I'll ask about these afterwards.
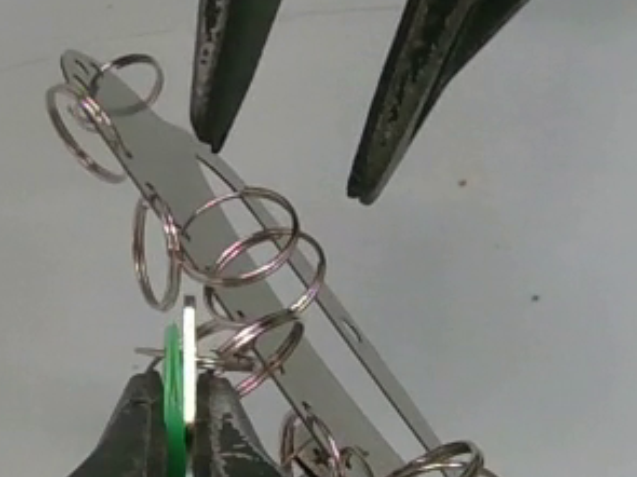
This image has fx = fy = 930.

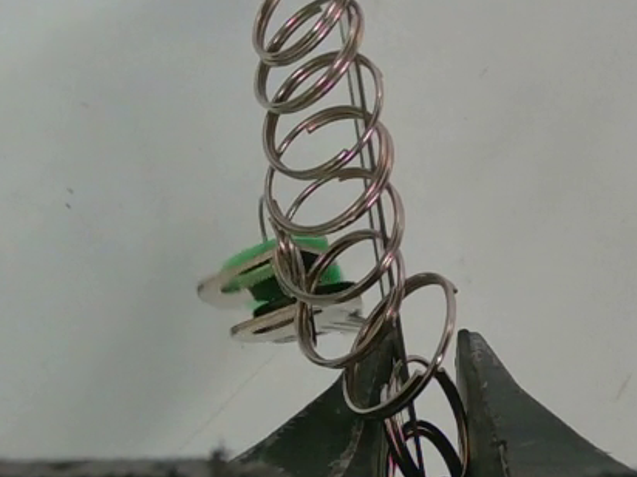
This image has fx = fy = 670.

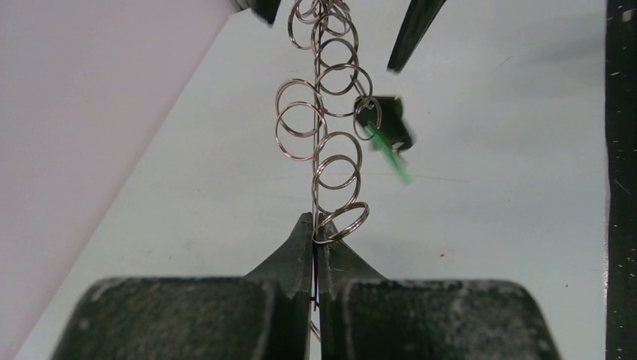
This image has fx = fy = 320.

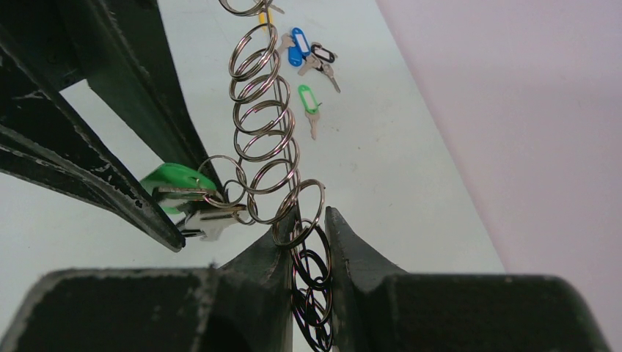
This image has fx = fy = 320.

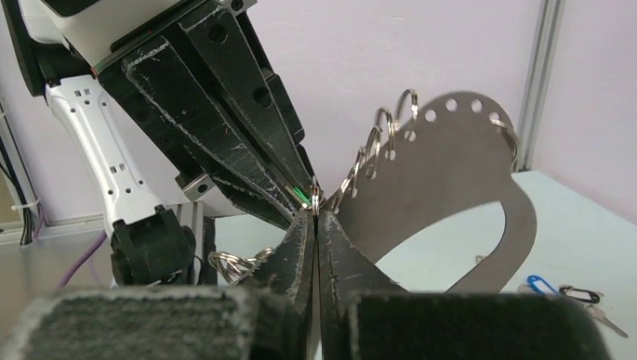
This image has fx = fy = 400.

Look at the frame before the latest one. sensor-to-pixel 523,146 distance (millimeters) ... 559
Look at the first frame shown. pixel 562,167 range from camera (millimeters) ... 357
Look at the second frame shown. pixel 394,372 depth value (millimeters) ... 115
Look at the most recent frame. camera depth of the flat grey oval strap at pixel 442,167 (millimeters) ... 156
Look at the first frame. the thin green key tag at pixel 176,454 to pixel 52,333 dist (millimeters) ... 326
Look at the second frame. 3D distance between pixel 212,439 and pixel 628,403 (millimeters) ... 279
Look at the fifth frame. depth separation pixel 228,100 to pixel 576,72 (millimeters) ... 581
